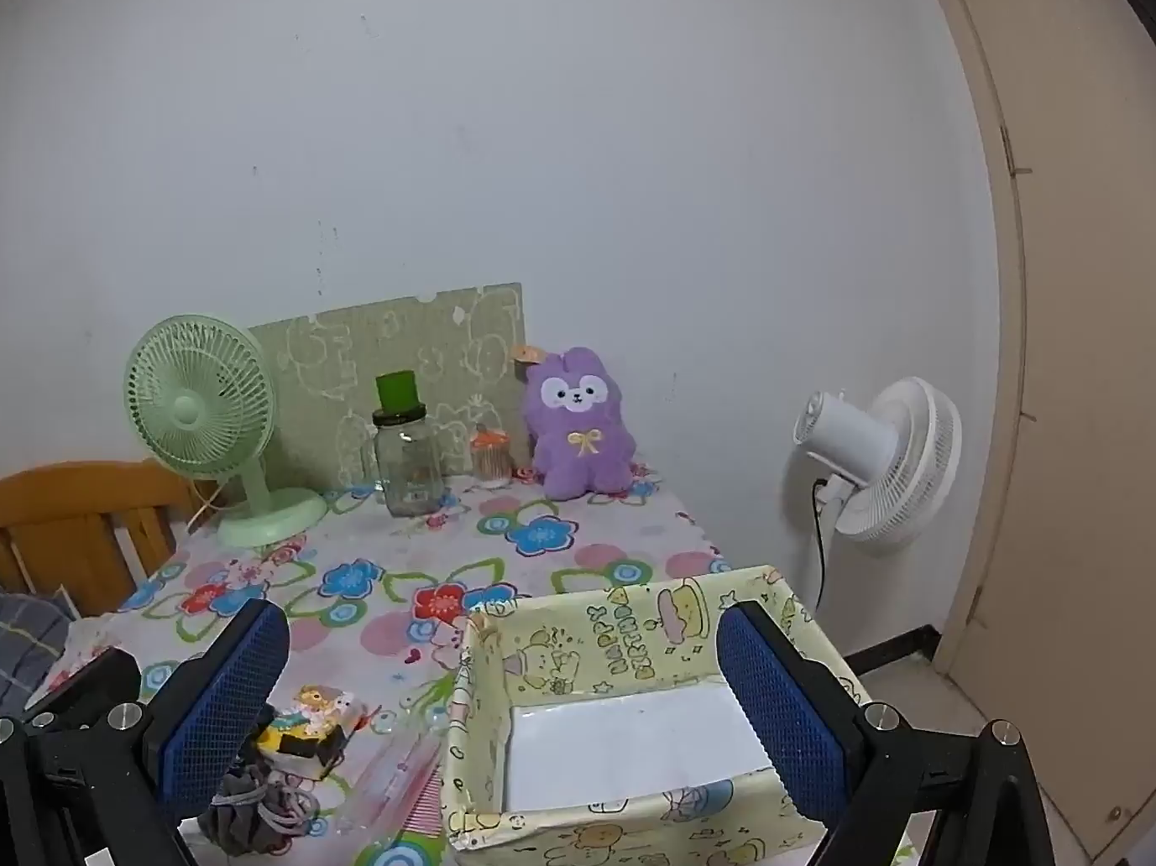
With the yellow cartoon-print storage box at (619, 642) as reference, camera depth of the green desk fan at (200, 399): farther.
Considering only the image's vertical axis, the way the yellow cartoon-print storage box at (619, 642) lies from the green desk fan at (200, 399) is down.
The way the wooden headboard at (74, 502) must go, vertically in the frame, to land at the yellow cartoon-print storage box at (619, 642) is down.
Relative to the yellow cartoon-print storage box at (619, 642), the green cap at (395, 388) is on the left in the image.
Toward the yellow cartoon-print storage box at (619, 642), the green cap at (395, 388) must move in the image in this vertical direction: down.
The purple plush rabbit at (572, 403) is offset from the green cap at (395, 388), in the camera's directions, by 9.0 in to the right, 0.6 in down and 1.5 in forward.
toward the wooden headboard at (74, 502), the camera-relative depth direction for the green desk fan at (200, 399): farther
